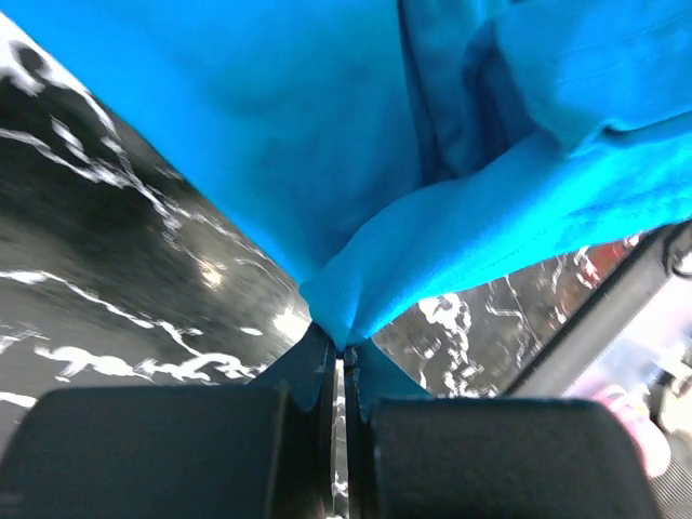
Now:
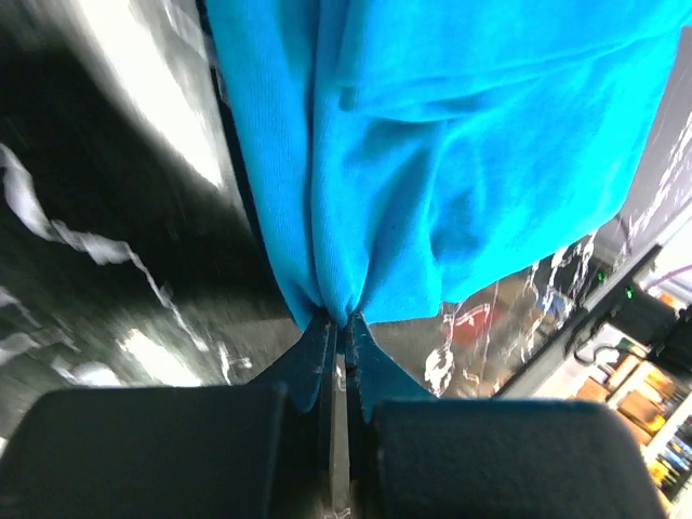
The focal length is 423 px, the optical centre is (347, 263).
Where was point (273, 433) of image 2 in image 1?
on the gripper
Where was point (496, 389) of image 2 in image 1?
[561, 319]
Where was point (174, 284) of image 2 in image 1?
[96, 290]
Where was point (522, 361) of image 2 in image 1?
[588, 287]
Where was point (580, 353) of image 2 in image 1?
[682, 267]
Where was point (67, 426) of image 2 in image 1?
on the gripper
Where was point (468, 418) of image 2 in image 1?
on the gripper
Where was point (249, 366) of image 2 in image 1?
[200, 335]
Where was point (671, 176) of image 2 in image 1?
out of view
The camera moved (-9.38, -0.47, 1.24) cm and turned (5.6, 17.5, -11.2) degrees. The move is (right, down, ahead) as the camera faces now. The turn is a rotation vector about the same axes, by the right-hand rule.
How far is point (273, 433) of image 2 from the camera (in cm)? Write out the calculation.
In image 1: it moves with the camera, so can't triangulate
Depth by eye ~ 3.2 cm
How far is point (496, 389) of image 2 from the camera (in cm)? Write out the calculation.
In image 1: (561, 319)
Lens distortion: small
Without the rotation = (561, 319) rotated by (-5.6, -17.5, 11.2) degrees = (403, 380)
Disparity in x = 403 - 496 = -93 px
Pixels from centre = 403 - 347 = 56 px
Depth = (focal length * move right - pixels from centre * move ahead) / disparity = (423 * (-9.38) - 56 * 1.24) / (-93) = (-3967.74 - 69.44) / (-93) = -4037.18 / (-93) = 43.4 cm
